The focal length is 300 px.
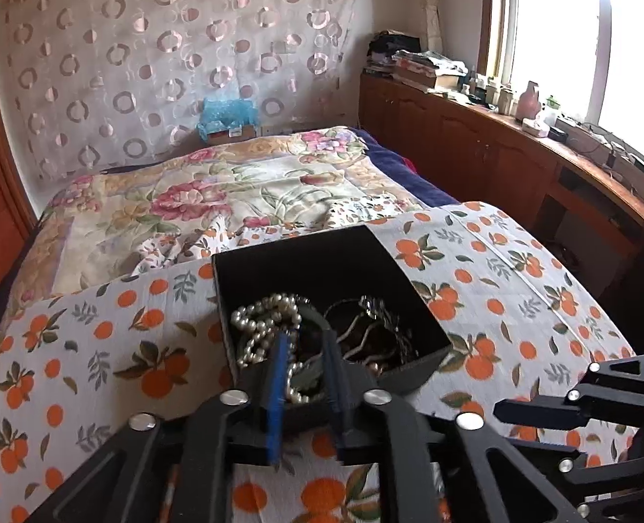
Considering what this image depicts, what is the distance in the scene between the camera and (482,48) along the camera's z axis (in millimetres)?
1325

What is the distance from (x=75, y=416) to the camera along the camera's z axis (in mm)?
152

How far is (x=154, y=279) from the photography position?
267 mm

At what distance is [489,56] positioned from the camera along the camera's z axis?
4.346ft

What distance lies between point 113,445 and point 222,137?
5.924ft

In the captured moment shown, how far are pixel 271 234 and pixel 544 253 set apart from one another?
0.62m

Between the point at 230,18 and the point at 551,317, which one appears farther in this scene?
the point at 230,18

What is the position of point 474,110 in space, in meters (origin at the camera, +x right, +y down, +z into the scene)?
(0.762, -0.744, 1.217)

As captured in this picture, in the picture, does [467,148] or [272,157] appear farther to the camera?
[467,148]

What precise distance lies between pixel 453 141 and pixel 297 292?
1.52 meters

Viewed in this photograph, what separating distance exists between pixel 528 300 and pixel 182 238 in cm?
73.2

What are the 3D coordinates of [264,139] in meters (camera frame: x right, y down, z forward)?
(-0.245, -0.538, 1.231)

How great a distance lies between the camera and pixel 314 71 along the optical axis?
172.7cm

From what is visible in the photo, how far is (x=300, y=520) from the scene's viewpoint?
0.13m

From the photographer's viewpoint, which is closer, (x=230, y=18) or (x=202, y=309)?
(x=202, y=309)

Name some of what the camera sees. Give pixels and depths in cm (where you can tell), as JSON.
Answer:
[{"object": "pearl string", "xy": [264, 324]}, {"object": "orange-print cloth", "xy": [110, 348], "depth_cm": 20.3}]

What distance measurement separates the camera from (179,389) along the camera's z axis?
0.618 ft

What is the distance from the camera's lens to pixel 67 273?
58.8 centimetres
